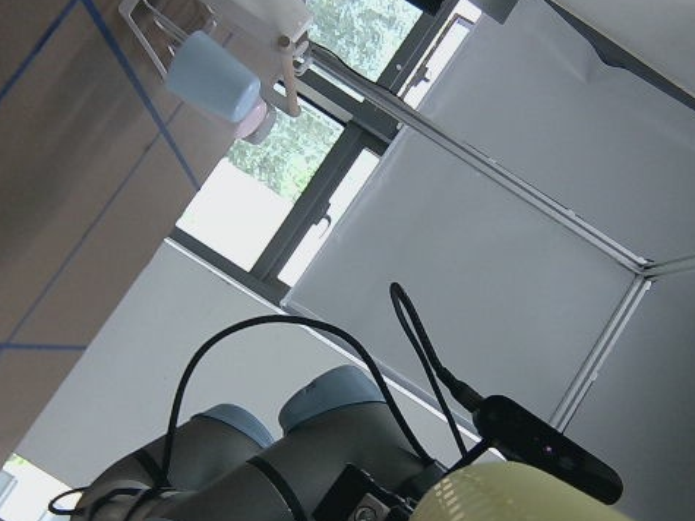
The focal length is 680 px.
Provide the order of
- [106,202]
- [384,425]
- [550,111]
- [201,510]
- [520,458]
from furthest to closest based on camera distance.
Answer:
[550,111] > [106,202] > [384,425] > [201,510] > [520,458]

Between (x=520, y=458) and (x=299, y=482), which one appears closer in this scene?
(x=520, y=458)

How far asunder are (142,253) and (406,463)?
987 millimetres

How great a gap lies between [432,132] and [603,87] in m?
1.71

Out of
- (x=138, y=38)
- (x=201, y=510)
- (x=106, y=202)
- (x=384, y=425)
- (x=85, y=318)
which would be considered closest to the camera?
(x=201, y=510)

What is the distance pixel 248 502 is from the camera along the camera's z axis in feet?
1.52

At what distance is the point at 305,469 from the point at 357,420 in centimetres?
5.8

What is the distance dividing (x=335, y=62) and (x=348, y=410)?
1.10 metres

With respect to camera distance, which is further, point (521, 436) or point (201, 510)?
point (201, 510)

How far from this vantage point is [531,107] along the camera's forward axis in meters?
2.85

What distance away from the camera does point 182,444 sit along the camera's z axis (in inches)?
25.08

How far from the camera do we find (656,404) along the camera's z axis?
2593 millimetres

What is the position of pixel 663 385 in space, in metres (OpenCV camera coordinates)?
(1.236, 0.489, 2.610)

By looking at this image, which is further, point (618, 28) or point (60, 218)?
point (618, 28)

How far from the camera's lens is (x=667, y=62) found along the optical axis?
286.0cm

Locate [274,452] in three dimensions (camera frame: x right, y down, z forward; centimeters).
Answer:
(-5.5, 14.4, 50.4)

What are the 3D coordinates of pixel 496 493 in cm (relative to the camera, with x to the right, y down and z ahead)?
(3.9, 6.1, 17.4)

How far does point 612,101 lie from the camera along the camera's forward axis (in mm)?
2874

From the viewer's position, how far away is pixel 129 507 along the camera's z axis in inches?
22.01

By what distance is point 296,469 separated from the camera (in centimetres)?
48.7

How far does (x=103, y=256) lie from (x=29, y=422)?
1.385ft

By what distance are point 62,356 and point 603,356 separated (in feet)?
3.65

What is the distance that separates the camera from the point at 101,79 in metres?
0.80
